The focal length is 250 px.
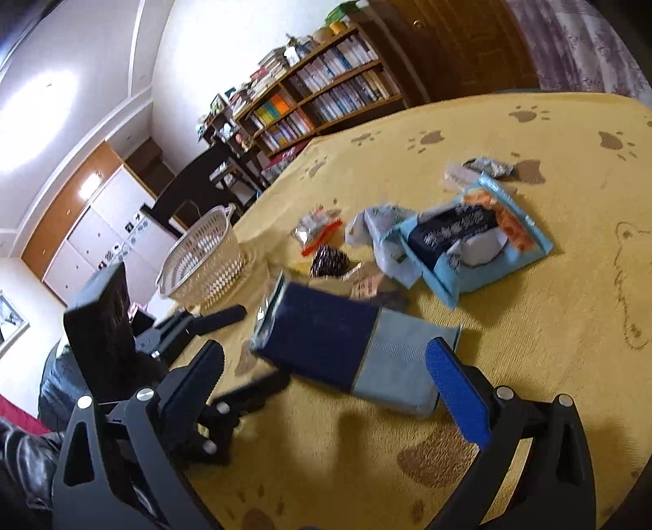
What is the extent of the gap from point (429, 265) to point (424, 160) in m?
0.20

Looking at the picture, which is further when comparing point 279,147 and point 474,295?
point 279,147

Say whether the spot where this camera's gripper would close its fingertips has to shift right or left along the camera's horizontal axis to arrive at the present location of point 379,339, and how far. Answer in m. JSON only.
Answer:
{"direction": "right", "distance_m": 0.027}

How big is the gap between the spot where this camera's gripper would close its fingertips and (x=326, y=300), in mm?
20

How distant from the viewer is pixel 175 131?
3.36 meters

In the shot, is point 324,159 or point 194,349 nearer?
point 194,349

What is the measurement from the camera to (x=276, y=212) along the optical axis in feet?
1.41

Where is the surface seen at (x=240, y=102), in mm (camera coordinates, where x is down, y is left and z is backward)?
(-1519, 766, -1836)

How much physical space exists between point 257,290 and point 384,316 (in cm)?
23.0

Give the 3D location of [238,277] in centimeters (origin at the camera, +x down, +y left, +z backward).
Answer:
(1.4, 13.1, -36.7)

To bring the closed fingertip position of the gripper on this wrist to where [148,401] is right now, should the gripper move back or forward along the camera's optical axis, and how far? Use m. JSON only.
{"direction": "back", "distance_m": 0.073}

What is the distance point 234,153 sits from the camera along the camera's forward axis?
862 mm

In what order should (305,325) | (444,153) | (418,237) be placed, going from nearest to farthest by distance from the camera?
(305,325)
(418,237)
(444,153)

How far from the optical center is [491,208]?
13.6cm

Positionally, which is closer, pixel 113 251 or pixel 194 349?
pixel 194 349

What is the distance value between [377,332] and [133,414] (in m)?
0.11

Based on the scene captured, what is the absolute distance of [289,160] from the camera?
1805mm

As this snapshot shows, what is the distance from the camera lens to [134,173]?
2.95 metres

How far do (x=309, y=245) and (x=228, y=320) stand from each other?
0.12 metres

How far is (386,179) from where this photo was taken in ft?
0.99

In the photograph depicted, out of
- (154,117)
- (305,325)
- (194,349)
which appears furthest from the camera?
(154,117)

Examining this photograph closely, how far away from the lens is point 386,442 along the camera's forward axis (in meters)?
0.12

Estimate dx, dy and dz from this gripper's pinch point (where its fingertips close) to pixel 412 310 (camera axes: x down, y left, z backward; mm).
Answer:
(-7, -62, -41)

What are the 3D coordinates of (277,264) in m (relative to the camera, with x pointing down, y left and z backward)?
(-0.005, 0.061, -0.326)

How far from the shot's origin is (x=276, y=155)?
2.30 m

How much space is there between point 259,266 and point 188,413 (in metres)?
0.29

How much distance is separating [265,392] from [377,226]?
15.2 cm
